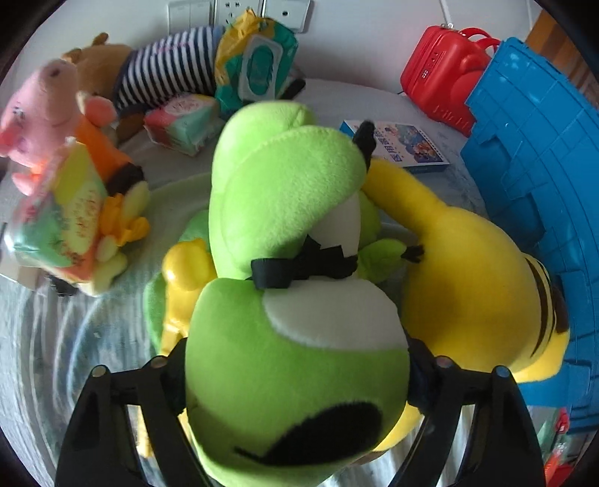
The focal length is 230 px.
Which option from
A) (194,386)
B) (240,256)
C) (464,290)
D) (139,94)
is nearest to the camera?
(194,386)

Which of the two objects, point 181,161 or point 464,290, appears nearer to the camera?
point 464,290

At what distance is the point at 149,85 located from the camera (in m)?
0.20

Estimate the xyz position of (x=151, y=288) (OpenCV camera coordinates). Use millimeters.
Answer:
(-128, 31, 169)

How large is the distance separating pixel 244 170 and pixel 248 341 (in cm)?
6.5

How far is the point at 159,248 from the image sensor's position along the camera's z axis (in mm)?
195

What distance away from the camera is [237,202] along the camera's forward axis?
0.289 feet

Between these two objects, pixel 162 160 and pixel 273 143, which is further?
pixel 162 160

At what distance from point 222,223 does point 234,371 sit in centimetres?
6.0

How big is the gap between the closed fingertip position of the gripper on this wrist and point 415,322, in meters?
0.08

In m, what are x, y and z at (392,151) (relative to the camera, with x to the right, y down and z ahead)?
(0.131, -0.141, 0.282)

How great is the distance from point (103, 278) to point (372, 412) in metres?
0.22

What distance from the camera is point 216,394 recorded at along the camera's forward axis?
6.4cm

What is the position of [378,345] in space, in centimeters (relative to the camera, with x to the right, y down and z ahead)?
(2.9, 3.4, 7.6)

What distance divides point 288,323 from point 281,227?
0.115ft

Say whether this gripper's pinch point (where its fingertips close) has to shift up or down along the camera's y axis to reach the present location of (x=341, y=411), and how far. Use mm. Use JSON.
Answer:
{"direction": "down", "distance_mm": 18}

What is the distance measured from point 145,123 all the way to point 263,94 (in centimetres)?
15.8

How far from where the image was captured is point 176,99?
221 mm

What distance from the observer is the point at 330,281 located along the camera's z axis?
0.10 meters

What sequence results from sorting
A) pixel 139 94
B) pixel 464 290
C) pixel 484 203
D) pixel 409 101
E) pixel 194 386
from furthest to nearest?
1. pixel 409 101
2. pixel 484 203
3. pixel 139 94
4. pixel 464 290
5. pixel 194 386

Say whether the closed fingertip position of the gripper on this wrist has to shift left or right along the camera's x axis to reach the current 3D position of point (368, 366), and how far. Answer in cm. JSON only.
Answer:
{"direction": "right", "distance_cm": 2.5}

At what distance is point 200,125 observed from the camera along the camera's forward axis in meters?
0.22

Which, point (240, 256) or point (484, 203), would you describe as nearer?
point (240, 256)

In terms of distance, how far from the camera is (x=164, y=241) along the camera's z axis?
0.652 ft

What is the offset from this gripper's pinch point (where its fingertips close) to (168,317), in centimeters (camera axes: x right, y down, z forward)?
(-9.7, 1.3, 1.6)

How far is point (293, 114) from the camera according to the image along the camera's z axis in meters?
0.09
